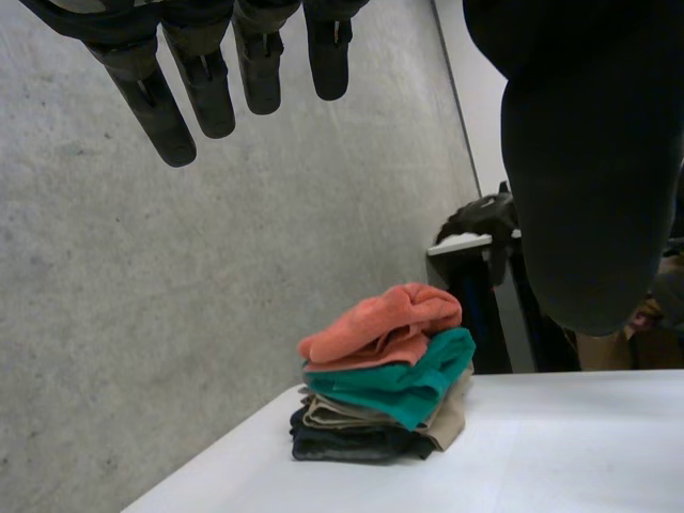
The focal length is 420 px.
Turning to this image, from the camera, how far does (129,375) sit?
687 millimetres

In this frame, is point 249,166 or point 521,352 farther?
point 521,352

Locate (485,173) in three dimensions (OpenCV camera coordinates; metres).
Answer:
(0.900, -0.546, 2.643)

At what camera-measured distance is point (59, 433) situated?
59.0 cm

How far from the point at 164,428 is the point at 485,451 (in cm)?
52.6

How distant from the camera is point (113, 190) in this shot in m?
0.721

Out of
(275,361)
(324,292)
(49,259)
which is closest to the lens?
(49,259)

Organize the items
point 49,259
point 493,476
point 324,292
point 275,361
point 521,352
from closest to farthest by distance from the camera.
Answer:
1. point 493,476
2. point 49,259
3. point 275,361
4. point 324,292
5. point 521,352

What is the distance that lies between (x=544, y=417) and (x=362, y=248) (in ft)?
2.861

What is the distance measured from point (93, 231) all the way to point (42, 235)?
0.074 m

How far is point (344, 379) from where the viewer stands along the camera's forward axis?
1.927 feet

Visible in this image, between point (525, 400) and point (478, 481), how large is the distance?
0.195 meters

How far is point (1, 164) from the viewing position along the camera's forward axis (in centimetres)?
59.1

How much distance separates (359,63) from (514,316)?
117.6cm

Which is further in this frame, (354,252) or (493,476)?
(354,252)

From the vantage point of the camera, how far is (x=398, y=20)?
2045mm

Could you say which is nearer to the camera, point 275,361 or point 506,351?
point 275,361

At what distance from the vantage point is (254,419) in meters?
0.849

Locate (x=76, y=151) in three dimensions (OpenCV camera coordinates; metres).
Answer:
(-0.436, -0.178, 0.681)

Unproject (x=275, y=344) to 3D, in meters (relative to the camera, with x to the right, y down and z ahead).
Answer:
(-0.158, 0.197, 0.977)

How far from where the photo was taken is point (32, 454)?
562mm

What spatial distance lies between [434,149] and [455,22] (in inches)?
40.36

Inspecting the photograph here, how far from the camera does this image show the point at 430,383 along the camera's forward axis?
1.778 ft
